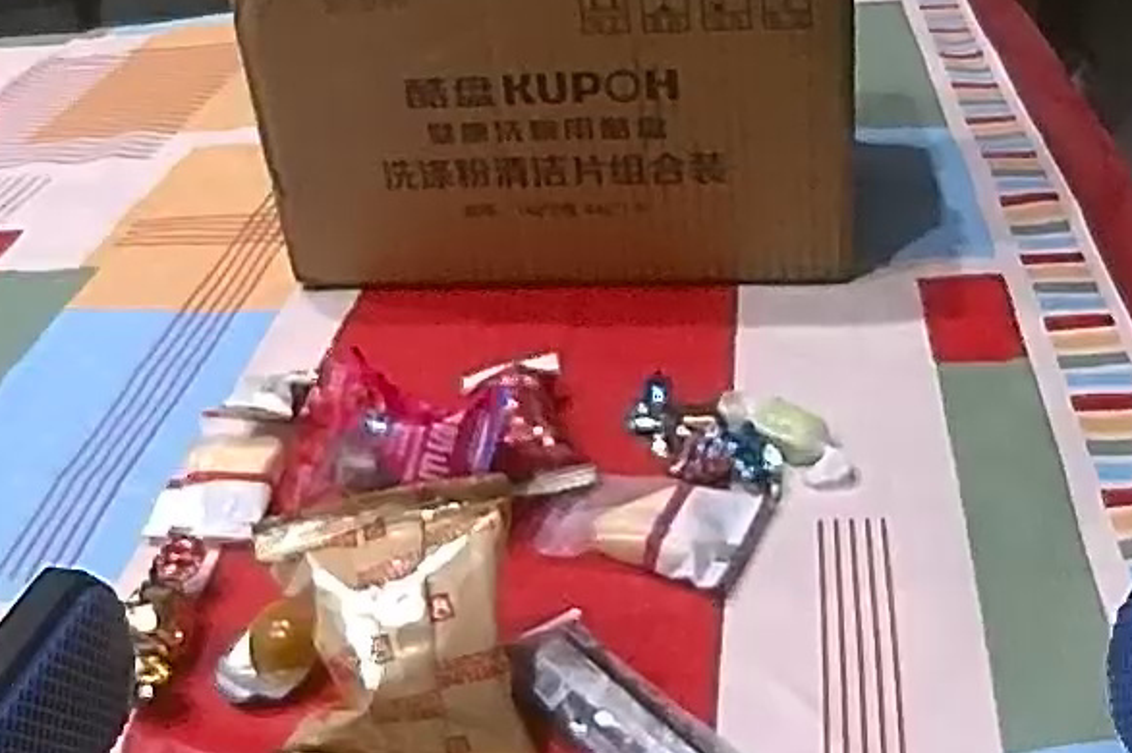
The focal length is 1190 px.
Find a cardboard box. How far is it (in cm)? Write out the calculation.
Position in the image: (512, 64)
Edge pixels: (246, 62), (853, 57)
Size in the image = √((853 − 246)² + (62 − 57)²) = 607 px
Real size ≈ 22.9 cm
Distance = focal length × real size ÷ size in the image = 1190 × 22.9 ÷ 607 = 44.9 cm
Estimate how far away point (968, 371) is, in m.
0.41
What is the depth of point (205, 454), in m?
0.39
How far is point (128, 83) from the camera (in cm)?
77.6
